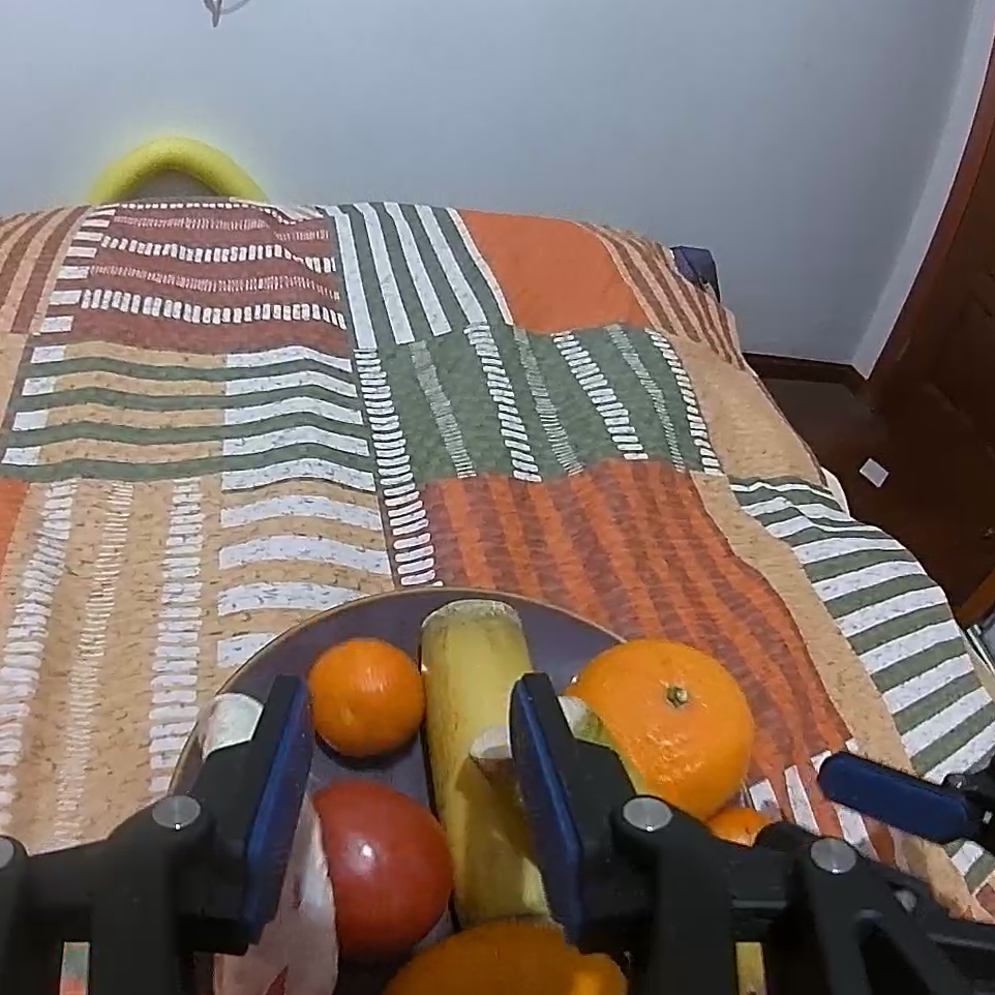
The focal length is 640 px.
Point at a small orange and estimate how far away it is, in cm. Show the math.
Location: (364, 684)
Edges: (358, 638), (376, 755)
Span in pixels = √((376 - 358)² + (755 - 638)²) = 118 px
Physical span ≈ 3.7 cm
Distance = focal length · physical span / span in pixels = 640 · 3.7 / 118 = 20.1 cm
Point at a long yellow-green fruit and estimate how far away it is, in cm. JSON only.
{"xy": [474, 651], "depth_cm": 19.7}
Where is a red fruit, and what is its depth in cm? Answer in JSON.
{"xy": [388, 851], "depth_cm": 14.1}
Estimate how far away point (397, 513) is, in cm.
29.6
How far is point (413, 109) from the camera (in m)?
1.000
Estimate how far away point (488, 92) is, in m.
1.001
